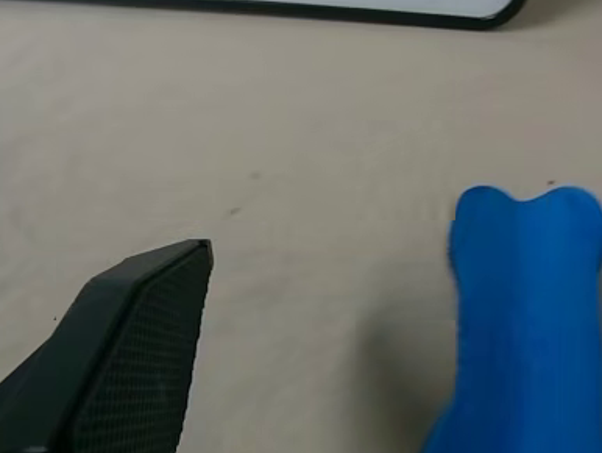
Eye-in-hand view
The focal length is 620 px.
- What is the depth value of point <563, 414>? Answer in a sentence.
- From where the picture was taken, point <563, 414> is about 11.1 centimetres away.
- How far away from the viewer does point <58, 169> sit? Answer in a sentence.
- The image puts point <58, 169> at a depth of 16.5 centimetres.
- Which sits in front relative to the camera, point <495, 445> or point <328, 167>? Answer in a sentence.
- In this photo, of point <495, 445> and point <328, 167>, the one closer to the camera is point <495, 445>.
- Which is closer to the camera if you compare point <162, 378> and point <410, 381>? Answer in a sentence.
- The nearer to the camera, of point <162, 378> and point <410, 381>, is point <162, 378>.
